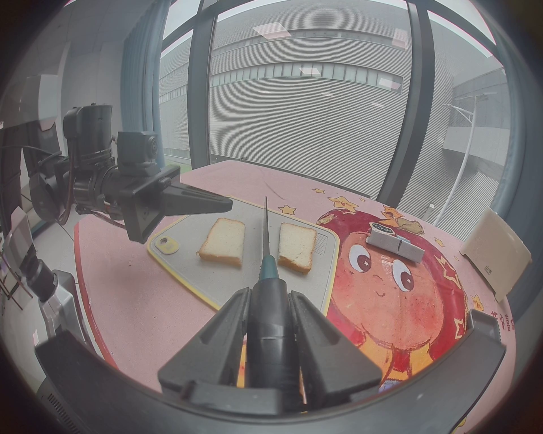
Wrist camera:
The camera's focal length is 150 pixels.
From the viewpoint of this photo, the spot at (287,175) is 499 mm away.
From the viewpoint of this photo, the spot at (358,130) is 653 mm away.
From the viewpoint of this photo, the spot at (183,92) is 1031 mm away.
From the viewpoint of this photo, the spot at (294,167) is 944 mm away.
From the viewpoint of this photo, the spot at (211,306) is 133 mm away.
